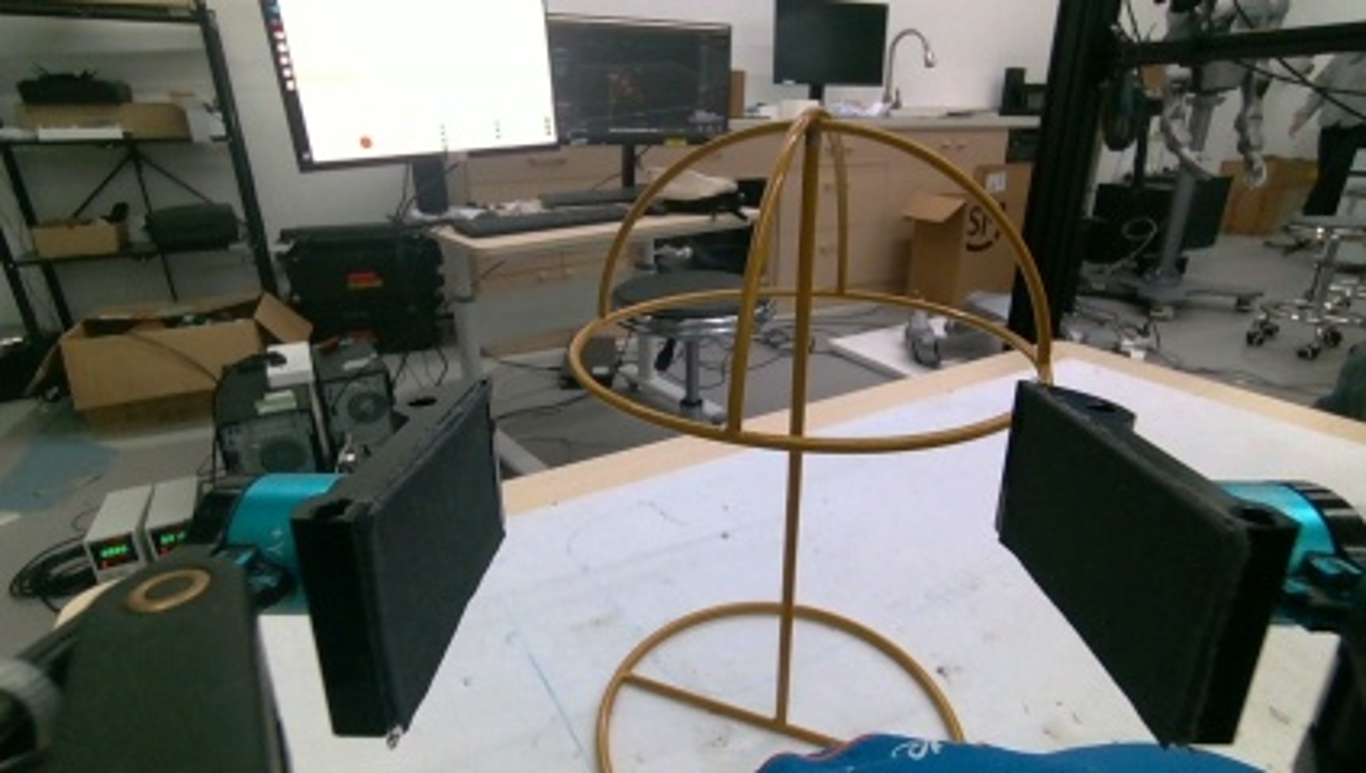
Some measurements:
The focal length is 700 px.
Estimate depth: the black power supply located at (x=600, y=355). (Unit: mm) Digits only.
2583
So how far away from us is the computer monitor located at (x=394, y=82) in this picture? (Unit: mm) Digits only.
1552
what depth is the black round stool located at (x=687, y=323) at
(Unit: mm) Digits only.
1254
